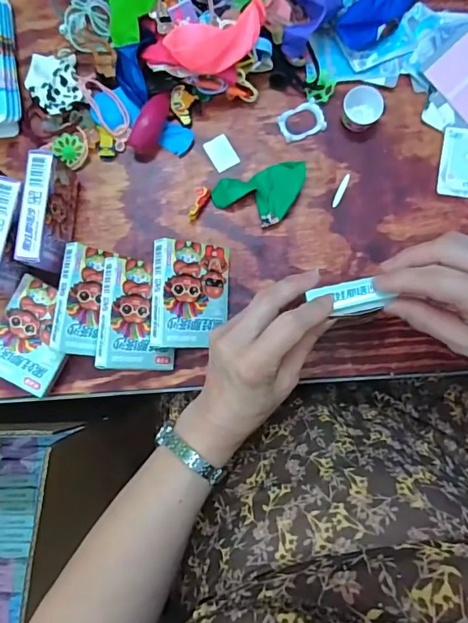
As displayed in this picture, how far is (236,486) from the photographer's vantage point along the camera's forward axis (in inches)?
16.63

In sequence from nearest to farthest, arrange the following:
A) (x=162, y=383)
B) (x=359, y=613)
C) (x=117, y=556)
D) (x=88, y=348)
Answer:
(x=359, y=613)
(x=117, y=556)
(x=88, y=348)
(x=162, y=383)

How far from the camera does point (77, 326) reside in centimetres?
39.7

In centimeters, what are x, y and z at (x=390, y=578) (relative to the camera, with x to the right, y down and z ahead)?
(7.3, 12.5, 22.4)

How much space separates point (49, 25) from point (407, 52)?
0.35m

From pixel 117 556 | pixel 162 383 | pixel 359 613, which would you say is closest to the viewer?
pixel 359 613

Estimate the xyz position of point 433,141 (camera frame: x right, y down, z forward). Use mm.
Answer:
(194, -166, 465)

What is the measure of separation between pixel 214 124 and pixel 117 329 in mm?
223

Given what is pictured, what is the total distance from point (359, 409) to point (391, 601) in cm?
29.0

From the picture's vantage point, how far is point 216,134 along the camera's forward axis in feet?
1.52

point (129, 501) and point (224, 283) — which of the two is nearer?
point (129, 501)

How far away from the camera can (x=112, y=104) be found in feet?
1.50

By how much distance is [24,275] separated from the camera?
1.409 feet

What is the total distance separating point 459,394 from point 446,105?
0.939 ft

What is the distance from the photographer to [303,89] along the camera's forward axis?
0.47 metres

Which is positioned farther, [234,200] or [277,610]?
[234,200]

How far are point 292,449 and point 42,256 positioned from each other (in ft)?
0.90

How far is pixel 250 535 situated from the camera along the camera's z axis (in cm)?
36.6

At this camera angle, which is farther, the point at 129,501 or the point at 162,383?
the point at 162,383

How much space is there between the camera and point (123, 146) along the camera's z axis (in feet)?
1.51

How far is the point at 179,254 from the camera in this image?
0.40m

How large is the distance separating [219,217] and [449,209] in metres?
0.22

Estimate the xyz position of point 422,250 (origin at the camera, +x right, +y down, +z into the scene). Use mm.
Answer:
(131, -42, 330)
